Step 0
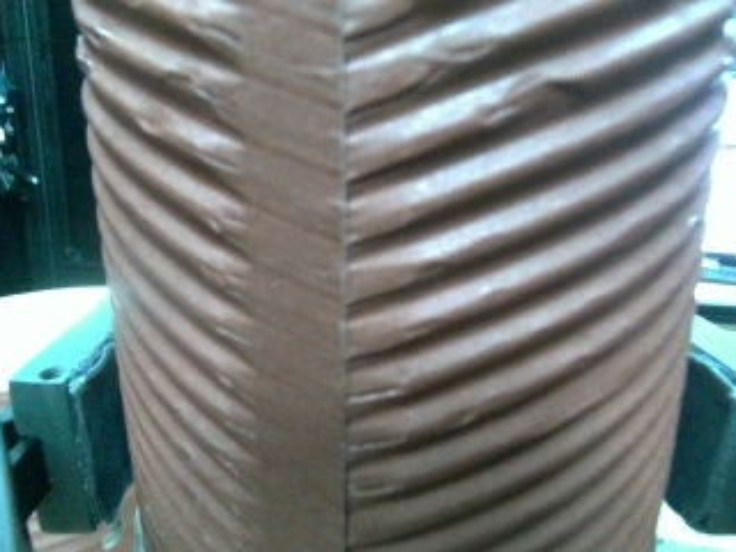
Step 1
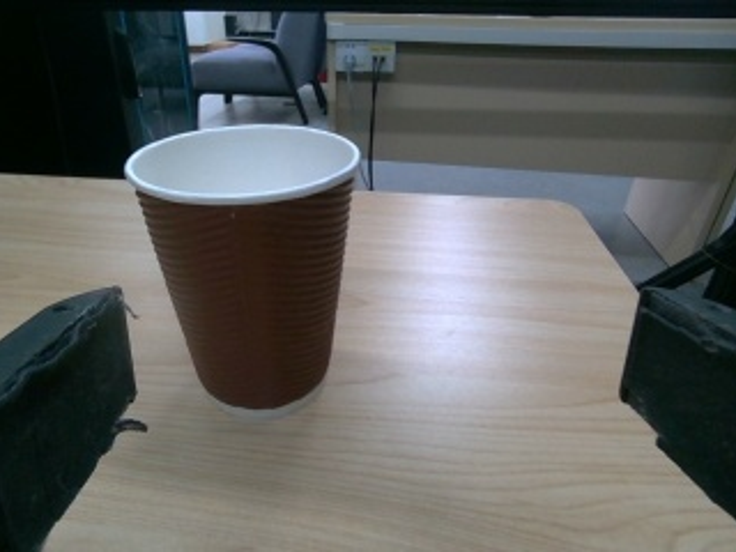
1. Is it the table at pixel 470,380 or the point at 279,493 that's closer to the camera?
the point at 279,493
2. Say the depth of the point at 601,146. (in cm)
151.9 cm
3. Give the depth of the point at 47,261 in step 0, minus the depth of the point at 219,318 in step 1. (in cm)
108.5 cm
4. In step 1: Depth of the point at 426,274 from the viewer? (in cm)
33.2 cm
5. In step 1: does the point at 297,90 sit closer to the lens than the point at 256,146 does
no
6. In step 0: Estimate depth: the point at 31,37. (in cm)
112.0 cm
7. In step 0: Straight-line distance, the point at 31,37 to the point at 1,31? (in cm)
5.9 cm
